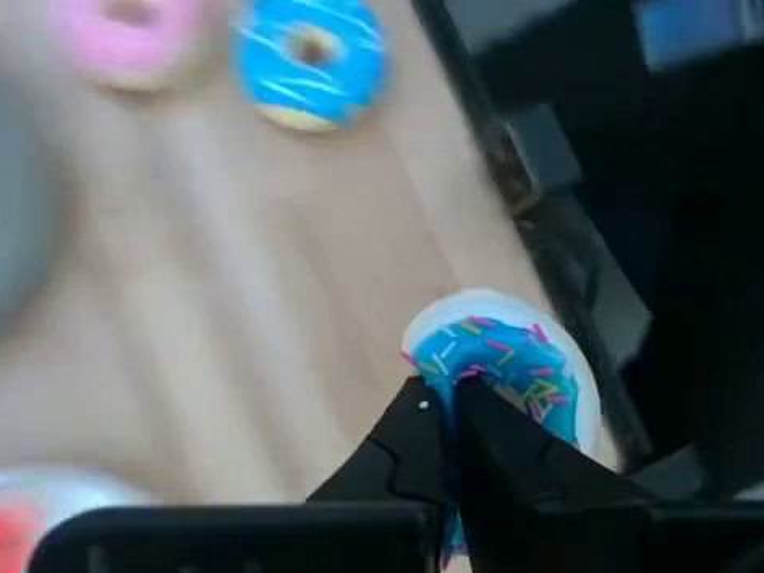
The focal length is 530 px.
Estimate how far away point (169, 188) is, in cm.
29.5
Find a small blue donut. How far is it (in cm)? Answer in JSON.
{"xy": [313, 94], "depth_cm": 28.7}
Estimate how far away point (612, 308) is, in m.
0.308
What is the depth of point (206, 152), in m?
0.298
